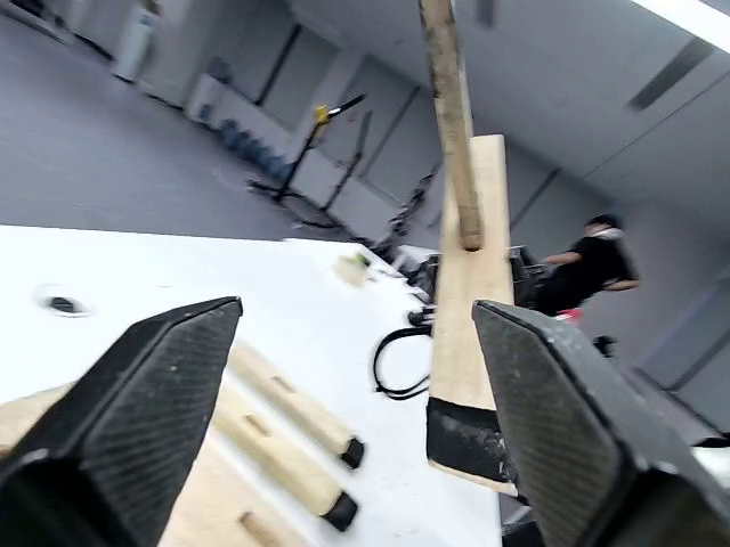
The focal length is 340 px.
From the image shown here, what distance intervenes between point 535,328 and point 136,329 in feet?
0.256

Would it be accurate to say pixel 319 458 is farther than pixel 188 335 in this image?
Yes

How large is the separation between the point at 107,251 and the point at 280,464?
383mm

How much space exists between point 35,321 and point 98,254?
16.2 centimetres

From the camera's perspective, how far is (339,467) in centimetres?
40.3

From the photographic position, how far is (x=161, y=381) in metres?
0.063

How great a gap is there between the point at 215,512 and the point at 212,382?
0.237 metres

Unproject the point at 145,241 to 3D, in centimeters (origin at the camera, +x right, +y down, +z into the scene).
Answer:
(-35.5, -8.3, 56.0)

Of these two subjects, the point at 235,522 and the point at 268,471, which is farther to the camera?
the point at 268,471

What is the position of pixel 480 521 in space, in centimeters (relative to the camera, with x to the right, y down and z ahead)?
(15.8, 31.4, 47.4)

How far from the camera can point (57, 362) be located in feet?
1.005

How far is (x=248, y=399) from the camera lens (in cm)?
40.7

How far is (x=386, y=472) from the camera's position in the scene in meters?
0.443

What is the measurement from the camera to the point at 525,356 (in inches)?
2.75

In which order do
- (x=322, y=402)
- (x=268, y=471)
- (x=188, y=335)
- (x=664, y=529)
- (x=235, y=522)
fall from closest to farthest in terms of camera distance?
1. (x=664, y=529)
2. (x=188, y=335)
3. (x=235, y=522)
4. (x=268, y=471)
5. (x=322, y=402)

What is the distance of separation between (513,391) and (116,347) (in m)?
0.079

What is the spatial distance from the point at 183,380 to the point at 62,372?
33.2cm

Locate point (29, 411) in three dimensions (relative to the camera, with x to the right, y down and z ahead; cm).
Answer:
(-23.5, 8.4, 23.8)

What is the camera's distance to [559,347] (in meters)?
0.063

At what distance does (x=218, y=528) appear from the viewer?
0.249m

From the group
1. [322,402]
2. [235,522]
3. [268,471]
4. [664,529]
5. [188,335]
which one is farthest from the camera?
[322,402]

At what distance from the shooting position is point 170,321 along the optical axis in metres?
0.070

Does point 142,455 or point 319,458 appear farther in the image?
point 319,458
